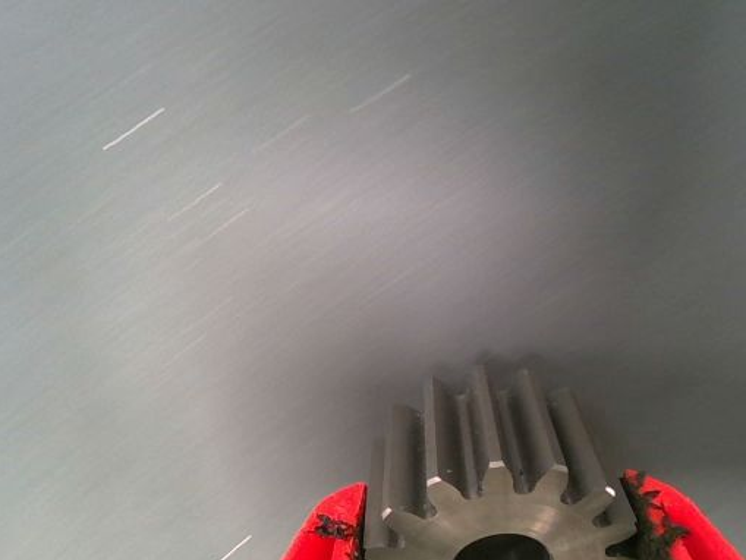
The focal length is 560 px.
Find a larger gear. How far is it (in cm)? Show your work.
Position in the image: (494, 509)
Opposite edges: (370, 499), (632, 517)
Size in pixels = √((632 - 370)² + (517 - 499)²) = 263 px
Real size ≈ 3.9 cm
Distance = focal length · real size / size in pixels = 560 · 3.9 / 263 = 8.3 cm
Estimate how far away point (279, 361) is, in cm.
10.2
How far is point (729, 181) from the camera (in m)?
0.090
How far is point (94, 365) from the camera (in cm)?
10.0
